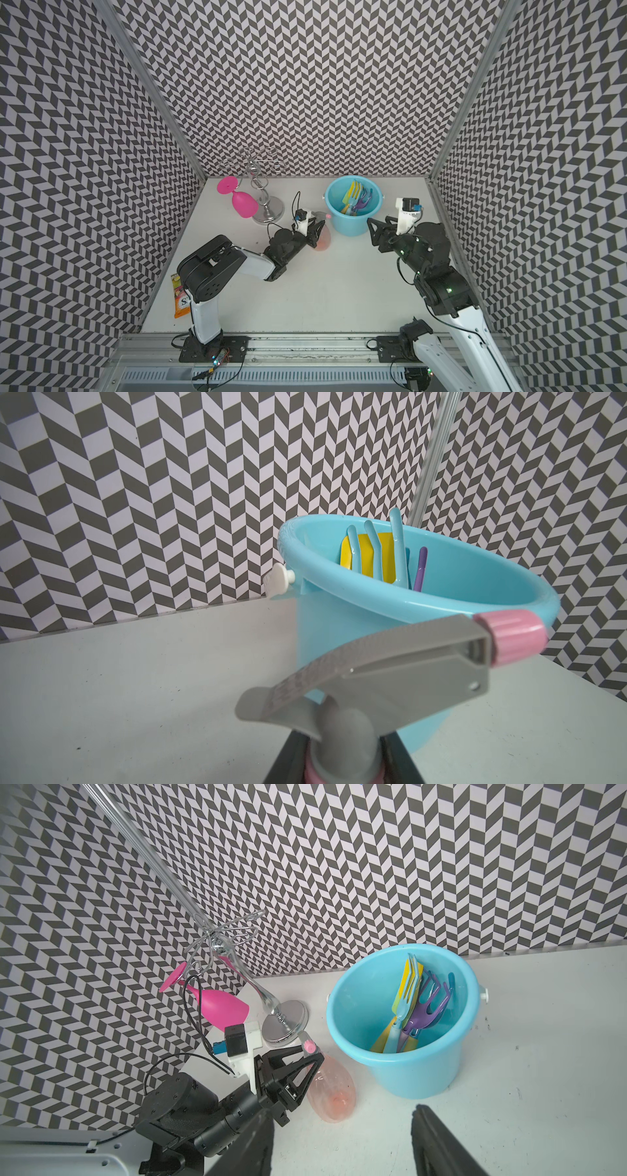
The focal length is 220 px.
Operator check: the pale blue fork at pixel column 402, row 1004 left or right of TCP?
Answer: right
The gripper tips — how far from the blue rake at pixel column 450, row 988? Use centimeters. Just the number.
Answer: 31.7
Given the gripper's current pointing direction, how far ahead of the fingertips is the purple rake at pixel column 424, row 1007? Use centimeters. Just the number.
Answer: 25.5
How far does the TCP still need to travel forward to reach the level of the pale blue fork at pixel column 402, row 1004? Use centimeters. Just the number.
Answer: 27.4
How far is the purple rake at pixel column 424, row 1007 laterally from where the fingertips are? Use centimeters. Just the number. Positive means left.
Answer: -15.3
